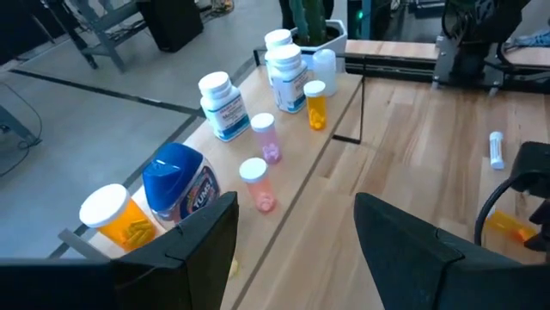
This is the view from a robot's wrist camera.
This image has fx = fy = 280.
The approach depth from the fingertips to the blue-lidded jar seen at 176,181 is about 123 mm.
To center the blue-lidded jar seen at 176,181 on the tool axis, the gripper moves 98 mm left and 47 mm down.
